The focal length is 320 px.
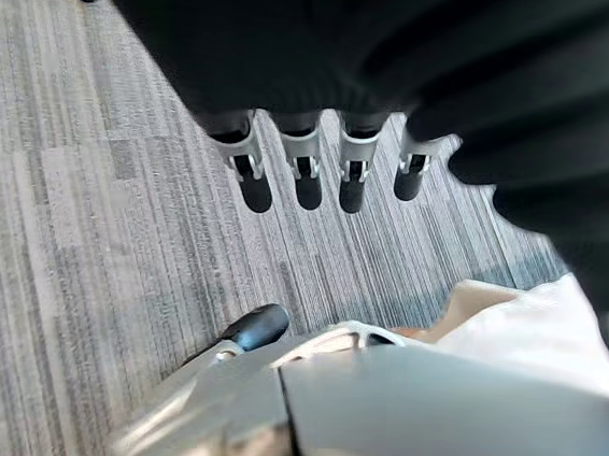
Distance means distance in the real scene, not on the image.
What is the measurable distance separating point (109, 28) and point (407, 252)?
0.678 metres

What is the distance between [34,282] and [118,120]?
27.6cm

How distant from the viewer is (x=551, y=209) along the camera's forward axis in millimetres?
66

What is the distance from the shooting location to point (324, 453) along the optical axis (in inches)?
2.67

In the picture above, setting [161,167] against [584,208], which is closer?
[584,208]

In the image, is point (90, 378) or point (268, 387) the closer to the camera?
point (268, 387)

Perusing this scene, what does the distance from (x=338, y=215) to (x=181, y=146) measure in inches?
12.01

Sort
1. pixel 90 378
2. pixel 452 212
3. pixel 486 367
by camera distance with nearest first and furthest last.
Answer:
pixel 486 367, pixel 90 378, pixel 452 212

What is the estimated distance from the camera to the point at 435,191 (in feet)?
2.299

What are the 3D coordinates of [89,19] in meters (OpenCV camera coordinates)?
(-0.367, -0.357, 0.591)

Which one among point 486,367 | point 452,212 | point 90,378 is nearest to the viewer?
point 486,367

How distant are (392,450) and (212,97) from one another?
8.9 centimetres

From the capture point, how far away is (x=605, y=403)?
0.075 m

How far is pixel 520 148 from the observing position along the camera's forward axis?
0.060 meters

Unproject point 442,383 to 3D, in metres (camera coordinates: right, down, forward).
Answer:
(0.038, 0.043, 0.087)

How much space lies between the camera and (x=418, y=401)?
81 mm

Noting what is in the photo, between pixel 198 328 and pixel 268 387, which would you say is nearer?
pixel 268 387

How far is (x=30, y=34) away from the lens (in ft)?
1.853

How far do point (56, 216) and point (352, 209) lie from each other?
1.670 feet

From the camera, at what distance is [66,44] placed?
57.4cm

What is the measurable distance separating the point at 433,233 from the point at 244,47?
0.677 meters

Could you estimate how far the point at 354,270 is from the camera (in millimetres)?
617

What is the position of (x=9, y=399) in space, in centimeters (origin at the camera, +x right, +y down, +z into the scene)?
(-38.8, 22.6, 44.6)
